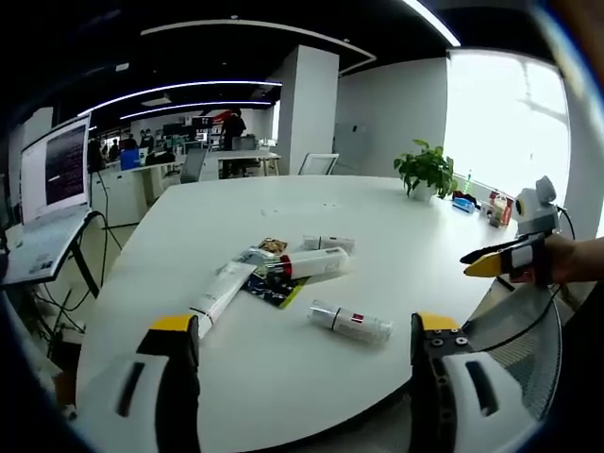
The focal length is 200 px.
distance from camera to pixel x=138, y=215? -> 1.97 metres
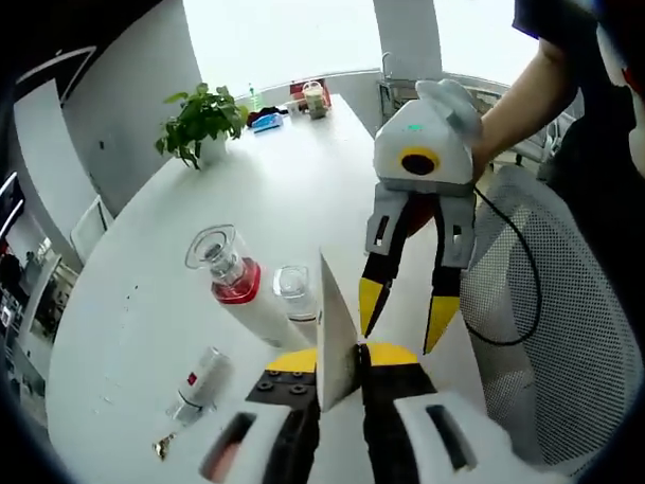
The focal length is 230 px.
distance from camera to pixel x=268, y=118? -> 0.94 metres
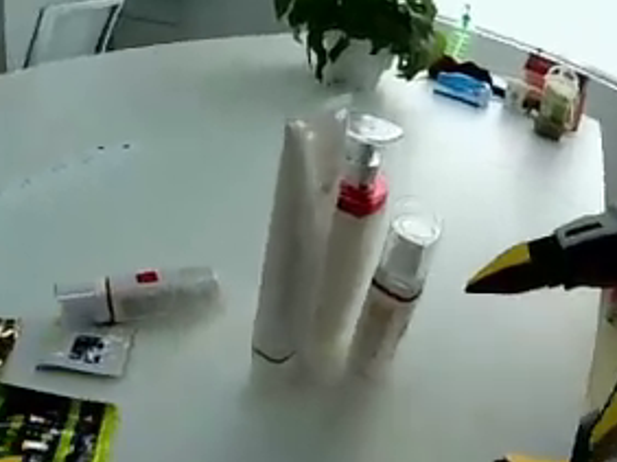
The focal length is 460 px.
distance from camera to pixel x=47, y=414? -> 0.23 metres
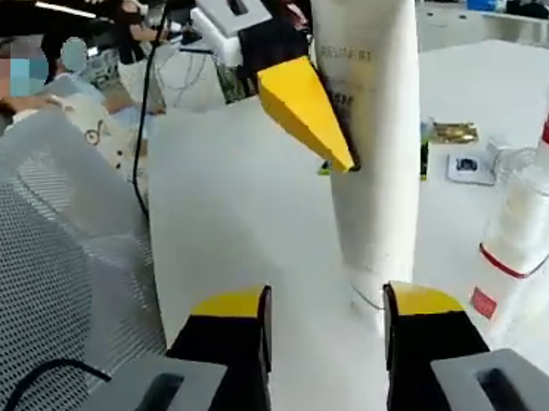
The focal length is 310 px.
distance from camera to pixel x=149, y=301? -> 0.26 metres
